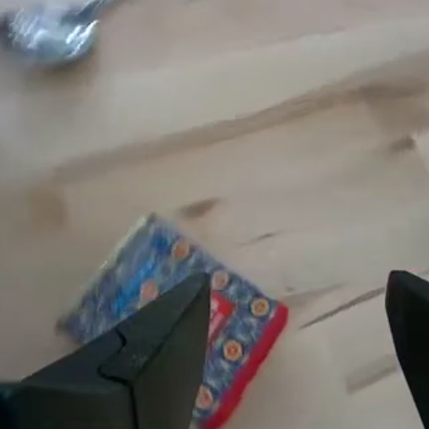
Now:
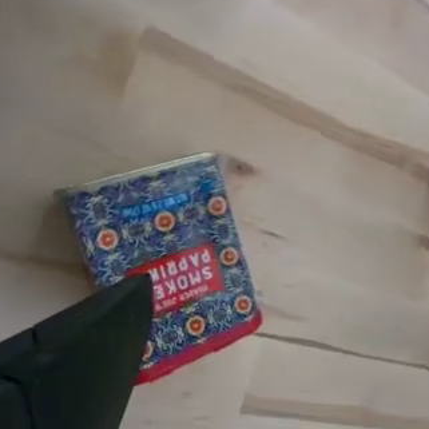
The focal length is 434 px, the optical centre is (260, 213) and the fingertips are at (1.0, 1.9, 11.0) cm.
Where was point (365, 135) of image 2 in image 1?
[281, 106]
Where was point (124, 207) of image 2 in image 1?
[110, 303]
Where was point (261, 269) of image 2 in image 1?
[275, 270]
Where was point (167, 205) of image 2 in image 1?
[141, 277]
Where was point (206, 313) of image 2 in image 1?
[234, 334]
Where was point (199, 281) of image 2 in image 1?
[212, 313]
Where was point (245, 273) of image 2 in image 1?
[243, 283]
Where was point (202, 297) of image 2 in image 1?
[224, 324]
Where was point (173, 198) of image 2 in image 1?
[142, 269]
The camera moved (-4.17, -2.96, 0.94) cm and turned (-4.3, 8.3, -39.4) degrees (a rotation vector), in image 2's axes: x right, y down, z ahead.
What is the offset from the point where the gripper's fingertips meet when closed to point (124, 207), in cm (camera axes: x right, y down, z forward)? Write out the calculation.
Match in image 1: (110, 303)
Lens distortion: small
With the camera's turn undone = (110, 303) rotated by (4.3, -8.3, 39.4) degrees = (26, 133)
Disparity in x = 26 - 124 = -98 px
Pixels from centre = 26 - 260 = -234 px
Depth = (focal length × move right - pixels from centre × move ahead) / disparity = (434 × (-4.17) - (-234) × 0.94) / (-98) = (-1809.78 - (-219.96)) / (-98) = -1589.82 / (-98) = 16.2 cm
Right of the camera = (x - centre x) × depth / focal length = (124 - 260) × 16.2 / 434 = -5.1 cm
Down from the camera = (y - centre y) × depth / focal length = (207 - 213) × 16.2 / 434 = -0.2 cm
From the fingertips = (right, down, depth) - fingertips = (-5.1, -0.2, 16.2) - (1.0, 1.9, 11.0) = (-6.1, -2.1, 5.2) cm
Would the fingertips close on that exact spot? no
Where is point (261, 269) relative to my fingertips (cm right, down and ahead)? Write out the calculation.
Match in image 1: (275, 270)
Lens distortion: small
With the camera's turn undone = (275, 270) rotated by (4.3, -8.3, 39.4) degrees = (188, 216)
Disparity in x = 188 - 261 = -73 px
Pixels from centre = 188 - 260 = -72 px
Depth = (focal length × move right - pixels from centre × move ahead) / disparity = (434 × (-4.17) - (-72) × 0.94) / (-73) = (-1809.78 - (-67.68)) / (-73) = -1742.1 / (-73) = 23.9 cm
Right of the camera = (x - centre x) × depth / focal length = (261 - 260) × 23.9 / 434 = 0.1 cm
Down from the camera = (y - centre y) × depth / focal length = (269 - 213) × 23.9 / 434 = 3.1 cm
From the fingertips = (right, down, depth) - fingertips = (0.1, 3.1, 23.9) - (1.0, 1.9, 11.0) = (-0.9, 1.2, 12.9) cm
Would the fingertips close on that exact spot? no
